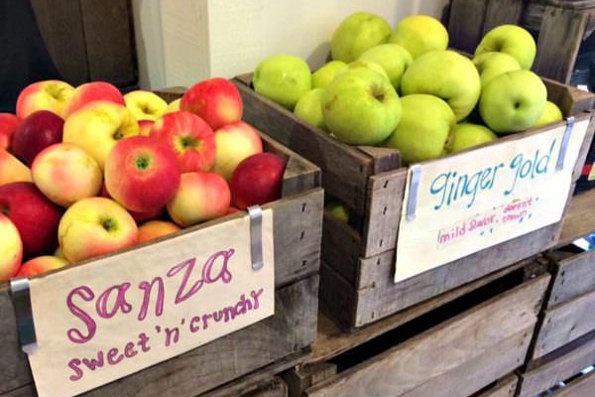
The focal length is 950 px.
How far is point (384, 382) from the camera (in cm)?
110.9
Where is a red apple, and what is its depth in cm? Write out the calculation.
Position in the image: (29, 215)
Opposite edges: (3, 186), (56, 247)
Size in pixels = sqrt((56 - 3)**2 + (247 - 186)**2) = 81 px
True size ~ 7.2 cm
Distance from the camera = focal length * true size / size in pixels = 950 * 7.2 / 81 = 84.4 cm
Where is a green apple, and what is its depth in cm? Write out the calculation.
Position in the image: (361, 107)
Opposite edges: (330, 83), (392, 131)
Size in pixels = sqrt((392 - 330)**2 + (131 - 83)**2) = 78 px
True size ~ 7.9 cm
Distance from the camera = focal length * true size / size in pixels = 950 * 7.9 / 78 = 96.2 cm
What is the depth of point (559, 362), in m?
1.362
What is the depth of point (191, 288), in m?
0.866
